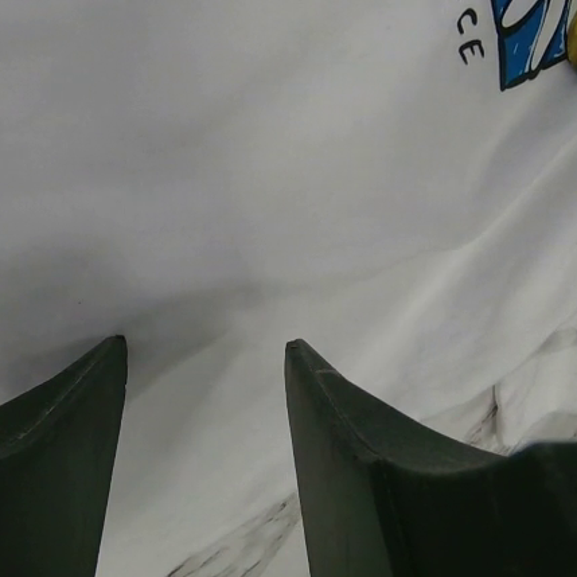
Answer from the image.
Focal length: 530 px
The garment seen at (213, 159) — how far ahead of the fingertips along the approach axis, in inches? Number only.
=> 1.4
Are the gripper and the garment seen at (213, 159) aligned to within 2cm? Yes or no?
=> No.
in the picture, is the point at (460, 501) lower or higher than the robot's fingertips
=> Lower.
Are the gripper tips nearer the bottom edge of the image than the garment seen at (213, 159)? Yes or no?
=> Yes.
